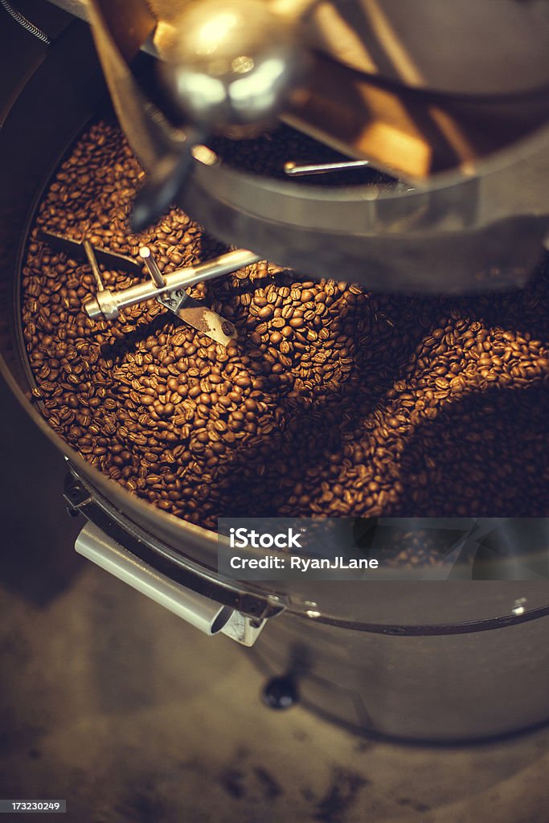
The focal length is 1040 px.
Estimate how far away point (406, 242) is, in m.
0.532
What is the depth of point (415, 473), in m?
0.799
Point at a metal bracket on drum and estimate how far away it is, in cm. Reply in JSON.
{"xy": [164, 570], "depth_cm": 78.4}
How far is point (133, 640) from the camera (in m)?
1.012
